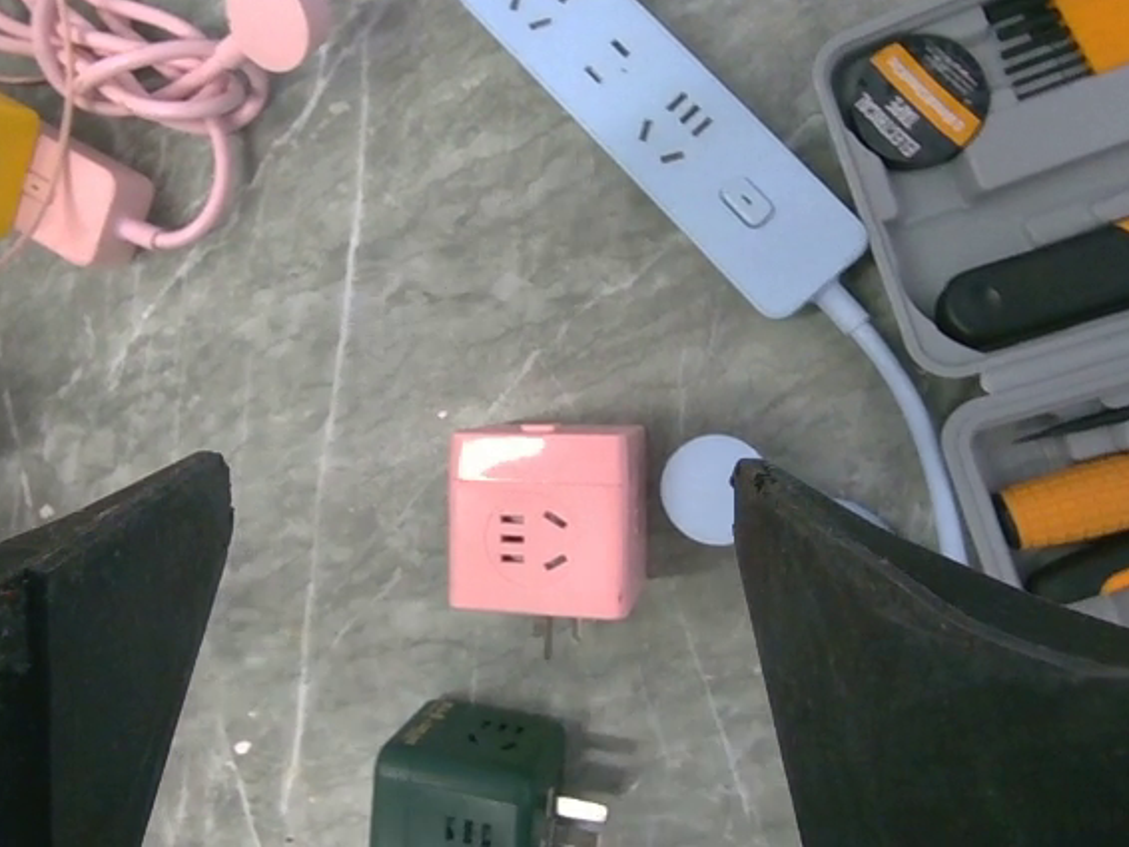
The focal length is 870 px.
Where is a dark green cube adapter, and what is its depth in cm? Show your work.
Pixel: (467, 782)
Endpoints: (376, 773), (563, 773)
Size in pixels = 563 - 376 = 187 px
Physical size: about 6.6 cm
Distance from the camera = focal length * physical size / size in pixels = 870 * 6.6 / 187 = 30.7 cm
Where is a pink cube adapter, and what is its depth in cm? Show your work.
Pixel: (545, 479)
Endpoints: (449, 522), (643, 522)
Size in pixels = 643 - 449 = 194 px
Physical size: about 6.3 cm
Distance from the camera = focal length * physical size / size in pixels = 870 * 6.3 / 194 = 28.3 cm
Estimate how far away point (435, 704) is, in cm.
34.2
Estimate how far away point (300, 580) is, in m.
0.366
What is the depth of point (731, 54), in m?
0.322
